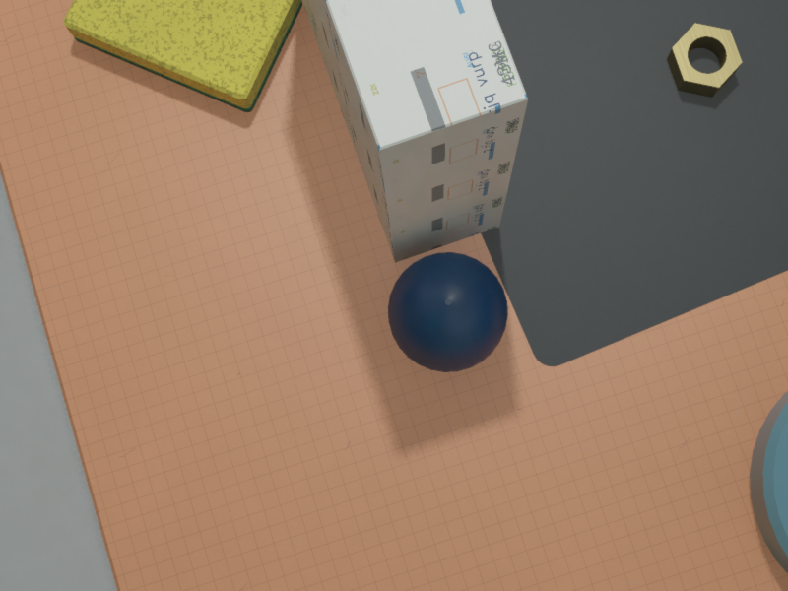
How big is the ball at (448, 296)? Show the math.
Physical span: about 5.8 cm
Endpoints: (448, 252), (448, 371)
Span in the image = 371 - 252 = 119 px
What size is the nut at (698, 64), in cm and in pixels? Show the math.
Physical span: about 4.0 cm
Endpoints: (677, 88), (730, 31)
Span in the image = sqrt((730 - 677)^2 + (88 - 31)^2) = 78 px
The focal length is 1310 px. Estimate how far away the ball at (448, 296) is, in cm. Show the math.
Distance = focal length * physical span / span in the image = 1310 * 5.8 / 119 = 63.8 cm
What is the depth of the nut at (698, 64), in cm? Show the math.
Distance = focal length * physical span / span in the image = 1310 * 4.0 / 78 = 67.2 cm
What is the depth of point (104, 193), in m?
0.702
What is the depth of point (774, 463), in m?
0.633
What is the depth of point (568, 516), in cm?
66.6
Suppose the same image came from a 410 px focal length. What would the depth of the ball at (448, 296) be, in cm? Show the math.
Distance = focal length * physical span / span in the image = 410 * 5.8 / 119 = 20.0 cm
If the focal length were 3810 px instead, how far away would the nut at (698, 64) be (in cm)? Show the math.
Distance = focal length * physical span / span in the image = 3810 * 4.0 / 78 = 195.4 cm
